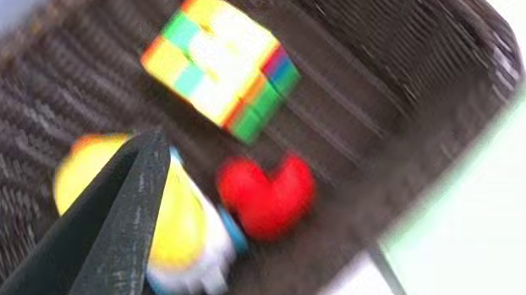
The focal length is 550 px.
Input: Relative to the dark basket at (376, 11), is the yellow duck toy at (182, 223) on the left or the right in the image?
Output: Left.
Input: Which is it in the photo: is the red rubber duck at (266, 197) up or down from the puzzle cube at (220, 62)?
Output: Down.
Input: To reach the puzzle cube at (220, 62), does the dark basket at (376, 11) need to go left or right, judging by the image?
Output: Left.
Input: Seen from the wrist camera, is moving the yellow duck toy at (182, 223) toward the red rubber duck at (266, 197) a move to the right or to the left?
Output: Right.
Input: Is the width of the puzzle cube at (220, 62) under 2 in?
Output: No.
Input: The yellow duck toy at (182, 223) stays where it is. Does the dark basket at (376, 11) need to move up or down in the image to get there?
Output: Down.
